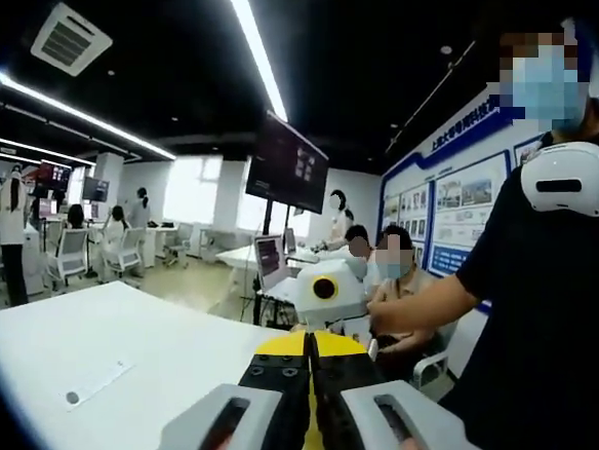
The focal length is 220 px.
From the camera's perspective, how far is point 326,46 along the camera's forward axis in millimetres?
1576

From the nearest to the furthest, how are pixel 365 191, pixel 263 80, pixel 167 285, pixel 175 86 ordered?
pixel 263 80, pixel 175 86, pixel 167 285, pixel 365 191

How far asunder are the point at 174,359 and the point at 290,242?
1.546 m

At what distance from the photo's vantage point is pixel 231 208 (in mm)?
4879

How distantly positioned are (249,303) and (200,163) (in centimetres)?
381.5

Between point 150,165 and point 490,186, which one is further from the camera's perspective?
point 150,165

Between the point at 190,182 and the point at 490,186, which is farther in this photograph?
the point at 190,182

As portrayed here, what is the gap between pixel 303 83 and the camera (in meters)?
2.242

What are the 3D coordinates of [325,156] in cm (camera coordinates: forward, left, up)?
(120.0, -14.7, 39.2)

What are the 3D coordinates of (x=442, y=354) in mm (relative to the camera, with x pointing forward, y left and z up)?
(743, -689, -630)

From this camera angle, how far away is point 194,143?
4.318 meters

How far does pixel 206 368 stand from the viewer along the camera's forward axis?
1.516 ft

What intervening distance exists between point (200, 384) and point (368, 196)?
4.696 m

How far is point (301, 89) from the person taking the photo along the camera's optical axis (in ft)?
7.782

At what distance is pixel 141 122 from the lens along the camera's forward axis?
313.4cm

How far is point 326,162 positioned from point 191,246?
4405mm

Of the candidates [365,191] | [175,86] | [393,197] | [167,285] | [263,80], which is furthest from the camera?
[365,191]

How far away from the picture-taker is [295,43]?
1.575 m

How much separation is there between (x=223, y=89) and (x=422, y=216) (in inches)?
124.39

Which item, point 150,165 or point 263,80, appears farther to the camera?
point 150,165

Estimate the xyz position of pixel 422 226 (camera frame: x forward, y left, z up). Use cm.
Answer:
(237.9, -150.7, -1.2)

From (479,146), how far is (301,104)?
2300 mm

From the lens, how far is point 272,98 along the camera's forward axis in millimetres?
2121
